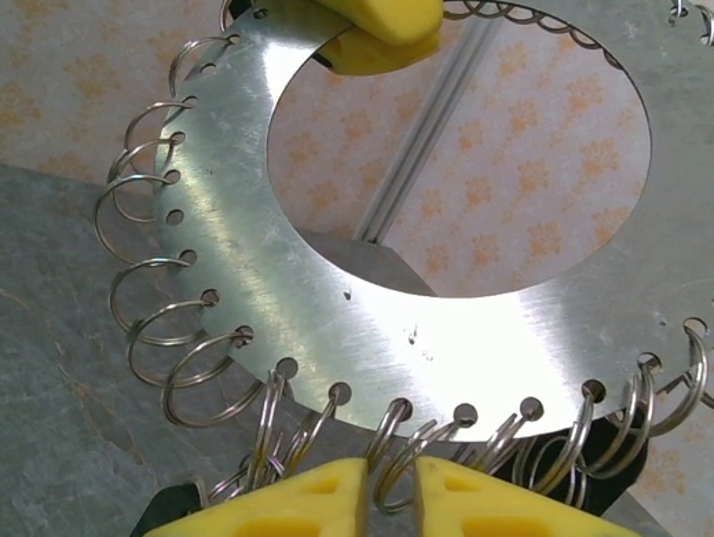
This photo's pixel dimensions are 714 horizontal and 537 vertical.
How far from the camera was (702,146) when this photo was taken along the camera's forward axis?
0.357 feet

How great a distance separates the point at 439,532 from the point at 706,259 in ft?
0.243

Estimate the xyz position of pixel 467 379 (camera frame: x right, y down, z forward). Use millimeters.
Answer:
(20, 20, 94)

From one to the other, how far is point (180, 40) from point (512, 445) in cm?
67.8

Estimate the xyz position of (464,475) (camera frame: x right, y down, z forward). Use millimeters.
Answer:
(16, 32, 80)

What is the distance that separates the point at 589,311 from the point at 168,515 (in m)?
0.089

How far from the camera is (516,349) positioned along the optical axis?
0.095 metres

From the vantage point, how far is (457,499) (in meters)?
0.072

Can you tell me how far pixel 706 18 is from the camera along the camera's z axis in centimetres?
12.4

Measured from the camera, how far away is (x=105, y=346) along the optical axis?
0.406 m

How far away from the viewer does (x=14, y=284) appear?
0.421 meters

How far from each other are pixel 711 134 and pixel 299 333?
3.78 inches

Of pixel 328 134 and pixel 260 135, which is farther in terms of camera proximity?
pixel 328 134

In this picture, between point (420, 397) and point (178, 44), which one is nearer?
point (420, 397)

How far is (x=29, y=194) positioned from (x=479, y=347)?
0.566m

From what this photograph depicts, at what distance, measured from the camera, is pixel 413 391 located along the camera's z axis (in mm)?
95

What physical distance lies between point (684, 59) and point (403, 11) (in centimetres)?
6.7

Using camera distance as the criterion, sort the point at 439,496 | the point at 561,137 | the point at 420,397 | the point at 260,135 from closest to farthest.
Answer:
the point at 439,496
the point at 420,397
the point at 260,135
the point at 561,137

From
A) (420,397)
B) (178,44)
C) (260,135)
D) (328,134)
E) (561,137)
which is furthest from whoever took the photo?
(328,134)

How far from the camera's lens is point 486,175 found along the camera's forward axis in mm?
801

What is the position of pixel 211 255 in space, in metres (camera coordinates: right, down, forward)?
(-0.030, -0.003, 0.114)

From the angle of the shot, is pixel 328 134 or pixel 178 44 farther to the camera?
pixel 328 134

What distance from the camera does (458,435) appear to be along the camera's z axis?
0.091 m
